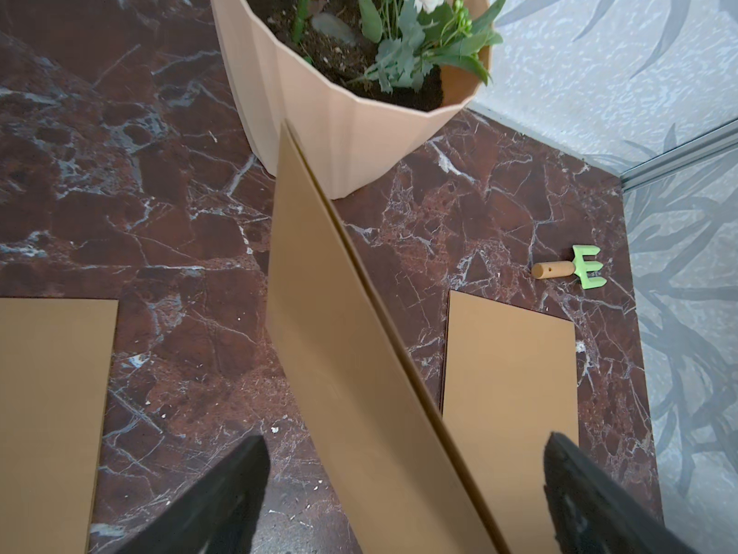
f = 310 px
Operator: How far to go forward till I'm level with the flower pot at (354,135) (cm)?
Robot: 16.2 cm.
Operator: my fingertips and the paper at (37,345): how far apart (cm)?
Robot: 29.7 cm.
Operator: State the lateral offset of the flower pot with respect to the gripper tips. Answer in cm.
Robot: 3.2 cm to the left.
Operator: In its own camera frame, must the tool tip rise or drop to point straight at the flower pot?
Robot: Up.
